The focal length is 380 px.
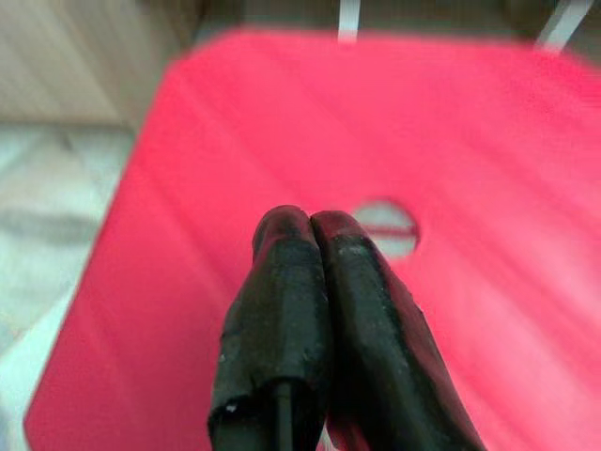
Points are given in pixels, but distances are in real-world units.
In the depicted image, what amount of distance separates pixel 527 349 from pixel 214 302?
0.12 metres

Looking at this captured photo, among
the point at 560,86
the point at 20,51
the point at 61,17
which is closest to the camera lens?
the point at 560,86

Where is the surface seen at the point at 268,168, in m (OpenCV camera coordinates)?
(-0.014, -0.026, 0.183)

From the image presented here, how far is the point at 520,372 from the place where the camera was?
12.7 centimetres

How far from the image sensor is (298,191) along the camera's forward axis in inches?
6.87

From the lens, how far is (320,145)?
188mm

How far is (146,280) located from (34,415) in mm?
59

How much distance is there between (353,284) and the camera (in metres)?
0.06

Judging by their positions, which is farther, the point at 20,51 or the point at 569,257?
the point at 20,51

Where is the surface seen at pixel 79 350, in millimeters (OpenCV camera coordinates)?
(-83, 49, 144)

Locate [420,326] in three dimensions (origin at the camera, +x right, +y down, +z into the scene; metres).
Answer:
(0.020, 0.017, 0.060)

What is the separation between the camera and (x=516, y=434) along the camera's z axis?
117 millimetres

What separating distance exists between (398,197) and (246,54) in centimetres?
13.4

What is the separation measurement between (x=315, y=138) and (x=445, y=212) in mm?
73

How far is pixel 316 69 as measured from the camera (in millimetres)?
217

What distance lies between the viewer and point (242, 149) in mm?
191

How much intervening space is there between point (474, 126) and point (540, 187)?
4.4 centimetres

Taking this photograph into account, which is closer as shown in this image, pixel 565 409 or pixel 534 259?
pixel 565 409

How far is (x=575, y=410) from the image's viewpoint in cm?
12.2

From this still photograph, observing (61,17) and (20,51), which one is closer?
(61,17)

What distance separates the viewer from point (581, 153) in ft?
0.58

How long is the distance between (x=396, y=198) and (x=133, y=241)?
119 mm

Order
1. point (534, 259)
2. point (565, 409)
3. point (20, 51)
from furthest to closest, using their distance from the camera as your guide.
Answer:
point (20, 51) > point (534, 259) > point (565, 409)
